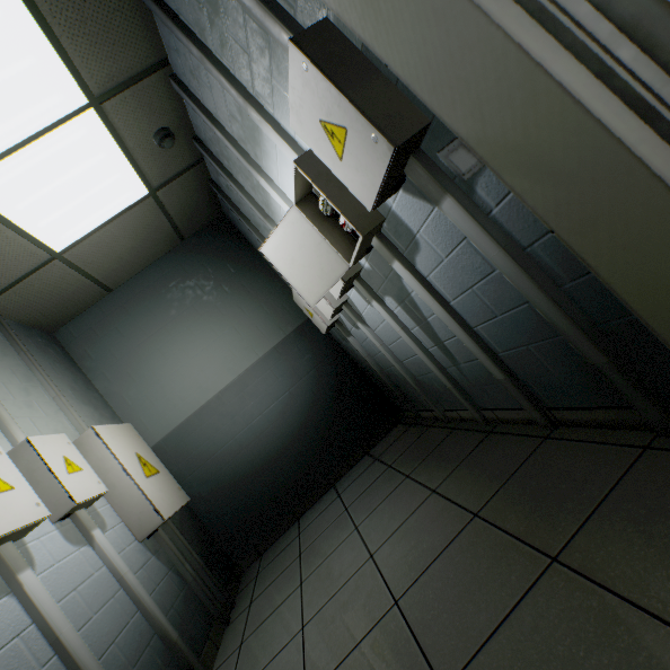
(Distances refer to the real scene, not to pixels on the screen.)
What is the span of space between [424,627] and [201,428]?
3.18m

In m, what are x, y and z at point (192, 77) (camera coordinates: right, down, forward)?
(-0.96, -1.72, 2.41)

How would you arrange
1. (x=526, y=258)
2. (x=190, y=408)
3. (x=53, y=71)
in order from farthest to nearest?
(x=190, y=408) → (x=53, y=71) → (x=526, y=258)

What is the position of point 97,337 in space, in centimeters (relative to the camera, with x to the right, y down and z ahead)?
(-267, 3, 399)

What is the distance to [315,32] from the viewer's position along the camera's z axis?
3.88 ft

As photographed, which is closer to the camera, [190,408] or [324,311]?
[324,311]

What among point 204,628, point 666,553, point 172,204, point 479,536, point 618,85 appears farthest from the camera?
point 172,204

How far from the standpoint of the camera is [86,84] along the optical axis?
89.5 inches

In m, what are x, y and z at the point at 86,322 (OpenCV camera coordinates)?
(-2.81, -0.14, 4.01)

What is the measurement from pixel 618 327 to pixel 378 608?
4.77ft

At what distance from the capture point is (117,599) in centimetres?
204

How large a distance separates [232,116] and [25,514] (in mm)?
2497

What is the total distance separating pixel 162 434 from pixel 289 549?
181 cm

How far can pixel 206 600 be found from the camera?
2.73 meters

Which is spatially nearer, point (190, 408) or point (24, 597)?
point (24, 597)

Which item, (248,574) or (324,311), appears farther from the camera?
(248,574)

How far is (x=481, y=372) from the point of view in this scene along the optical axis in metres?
2.02

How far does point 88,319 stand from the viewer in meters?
4.02

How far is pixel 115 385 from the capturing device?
154 inches

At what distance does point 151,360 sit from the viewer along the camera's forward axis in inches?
157

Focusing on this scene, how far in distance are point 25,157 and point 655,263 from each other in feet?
10.7

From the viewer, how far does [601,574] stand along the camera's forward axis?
99cm

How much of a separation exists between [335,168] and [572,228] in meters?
1.00
